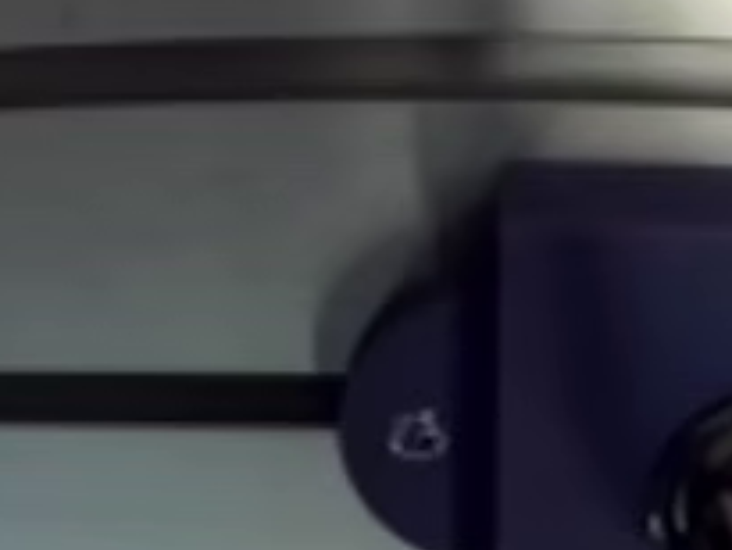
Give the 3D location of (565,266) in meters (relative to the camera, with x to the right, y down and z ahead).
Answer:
(0.024, -0.001, 0.166)

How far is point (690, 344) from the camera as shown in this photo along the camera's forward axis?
16.7 cm

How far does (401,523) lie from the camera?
0.193m

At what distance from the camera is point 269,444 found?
205mm

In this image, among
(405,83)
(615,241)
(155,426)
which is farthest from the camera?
(155,426)

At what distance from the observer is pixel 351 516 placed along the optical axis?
20.9 cm

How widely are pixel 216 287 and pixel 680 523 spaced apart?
0.240 feet

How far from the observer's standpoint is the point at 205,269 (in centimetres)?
19.5

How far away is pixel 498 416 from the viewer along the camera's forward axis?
18.7 centimetres

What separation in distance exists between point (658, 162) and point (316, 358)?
5.6 cm

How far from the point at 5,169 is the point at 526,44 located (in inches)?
2.96

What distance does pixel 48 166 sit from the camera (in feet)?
0.628

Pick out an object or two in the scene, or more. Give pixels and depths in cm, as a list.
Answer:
- blue housing [608,323]: 16.8 cm

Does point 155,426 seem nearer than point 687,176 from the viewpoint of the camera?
No

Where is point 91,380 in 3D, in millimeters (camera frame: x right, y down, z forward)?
(-43, 16, 212)

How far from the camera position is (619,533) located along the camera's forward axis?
0.177 metres

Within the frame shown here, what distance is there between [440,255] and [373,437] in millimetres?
27

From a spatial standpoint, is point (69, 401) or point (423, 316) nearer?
point (423, 316)
